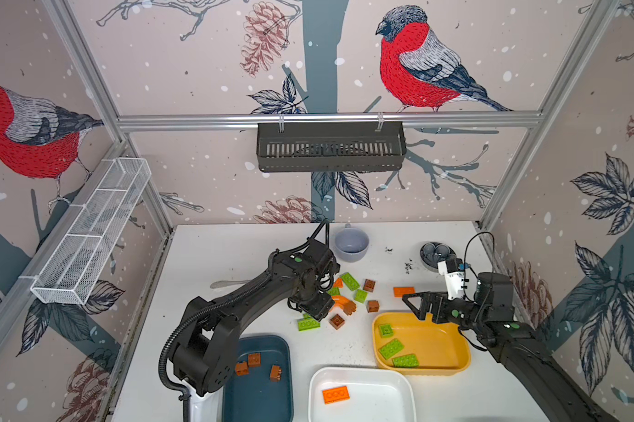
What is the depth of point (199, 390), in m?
0.515
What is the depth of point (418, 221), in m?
1.279
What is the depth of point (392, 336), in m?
0.947
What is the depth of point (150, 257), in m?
1.209
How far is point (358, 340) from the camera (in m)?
0.950
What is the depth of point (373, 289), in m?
1.050
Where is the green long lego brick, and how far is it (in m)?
(410, 360), 0.897 m
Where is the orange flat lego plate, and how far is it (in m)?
(332, 395), 0.839 m
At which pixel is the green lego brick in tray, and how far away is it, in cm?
(395, 346), 92.6 cm
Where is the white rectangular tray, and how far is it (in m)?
(346, 403), 0.830 m
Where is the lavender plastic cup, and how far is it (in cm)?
(351, 243), 113.5 cm
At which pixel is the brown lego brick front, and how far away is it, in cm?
(336, 321), 96.8 cm
